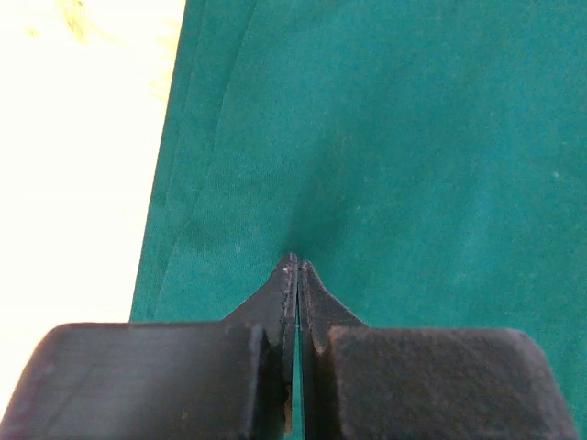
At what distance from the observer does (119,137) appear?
16.6 cm

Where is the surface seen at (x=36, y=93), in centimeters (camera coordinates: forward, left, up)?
(16.4, 12.2, 6.0)

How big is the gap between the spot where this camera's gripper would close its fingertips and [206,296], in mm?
52

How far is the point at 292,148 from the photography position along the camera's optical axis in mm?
166

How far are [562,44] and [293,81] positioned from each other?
12.4 cm

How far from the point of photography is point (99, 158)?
0.548 feet

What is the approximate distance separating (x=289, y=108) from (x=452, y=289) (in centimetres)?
11.6

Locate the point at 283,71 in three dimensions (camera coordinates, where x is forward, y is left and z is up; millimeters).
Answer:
(161, 7, 69)

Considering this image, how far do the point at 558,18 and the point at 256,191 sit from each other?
0.16 meters

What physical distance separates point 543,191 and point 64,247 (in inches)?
9.11

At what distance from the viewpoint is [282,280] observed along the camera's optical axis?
0.11m

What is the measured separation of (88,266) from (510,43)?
0.22 metres

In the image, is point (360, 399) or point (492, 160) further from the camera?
point (492, 160)

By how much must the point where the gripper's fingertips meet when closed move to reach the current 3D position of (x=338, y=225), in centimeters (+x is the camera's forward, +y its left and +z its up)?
(2.1, -2.0, 1.8)

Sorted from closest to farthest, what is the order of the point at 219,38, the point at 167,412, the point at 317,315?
the point at 167,412 < the point at 317,315 < the point at 219,38

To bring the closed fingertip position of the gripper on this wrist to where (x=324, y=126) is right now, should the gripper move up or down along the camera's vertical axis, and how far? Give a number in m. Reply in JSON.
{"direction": "up", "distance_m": 0.063}

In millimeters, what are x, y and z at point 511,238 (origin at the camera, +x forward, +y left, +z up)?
(172, -103, -7)

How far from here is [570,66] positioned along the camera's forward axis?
162 mm

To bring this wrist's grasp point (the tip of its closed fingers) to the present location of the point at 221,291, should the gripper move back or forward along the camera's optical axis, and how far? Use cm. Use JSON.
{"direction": "forward", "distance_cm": 2.3}

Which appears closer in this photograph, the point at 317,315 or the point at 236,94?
the point at 317,315

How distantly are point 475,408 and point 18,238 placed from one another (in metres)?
0.20

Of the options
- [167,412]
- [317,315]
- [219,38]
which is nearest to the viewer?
[167,412]

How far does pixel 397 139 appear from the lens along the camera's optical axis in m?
0.17

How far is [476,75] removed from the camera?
6.43 inches

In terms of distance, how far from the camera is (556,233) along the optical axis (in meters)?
0.17

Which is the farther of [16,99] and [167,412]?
[16,99]

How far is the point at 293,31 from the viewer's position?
0.523 feet
